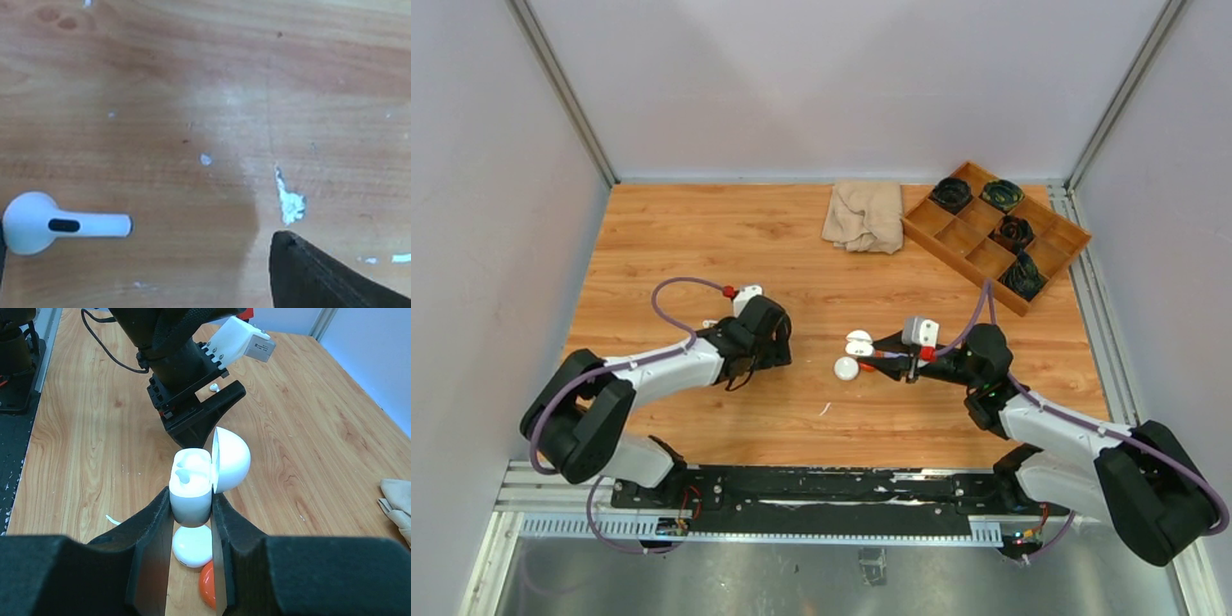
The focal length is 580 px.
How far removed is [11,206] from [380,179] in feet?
0.339

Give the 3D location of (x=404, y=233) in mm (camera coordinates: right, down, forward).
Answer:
(58, 24, 177)

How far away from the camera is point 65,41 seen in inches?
5.51

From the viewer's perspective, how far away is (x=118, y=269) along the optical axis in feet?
0.515

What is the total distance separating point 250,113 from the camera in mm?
156

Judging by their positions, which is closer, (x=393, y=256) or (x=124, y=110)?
(x=124, y=110)

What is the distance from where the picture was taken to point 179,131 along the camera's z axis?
0.153m

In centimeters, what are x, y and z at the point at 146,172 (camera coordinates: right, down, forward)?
(-1.6, 0.5, 15.3)

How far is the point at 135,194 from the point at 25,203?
0.030m

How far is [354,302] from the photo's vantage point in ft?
0.320

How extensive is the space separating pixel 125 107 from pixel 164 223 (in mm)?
34

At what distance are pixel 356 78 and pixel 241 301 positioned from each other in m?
0.071

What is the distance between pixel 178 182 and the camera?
6.13 inches

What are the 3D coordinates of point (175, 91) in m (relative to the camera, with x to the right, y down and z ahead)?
(-0.008, -0.016, 0.150)

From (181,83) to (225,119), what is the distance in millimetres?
16

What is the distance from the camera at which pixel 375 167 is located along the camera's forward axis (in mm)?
170

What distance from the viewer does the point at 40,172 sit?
0.477 feet

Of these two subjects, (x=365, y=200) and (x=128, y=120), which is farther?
(x=365, y=200)

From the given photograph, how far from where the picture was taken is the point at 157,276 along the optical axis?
160 millimetres

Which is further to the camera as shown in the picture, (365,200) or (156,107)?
(365,200)

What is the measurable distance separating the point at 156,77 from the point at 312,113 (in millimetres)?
44
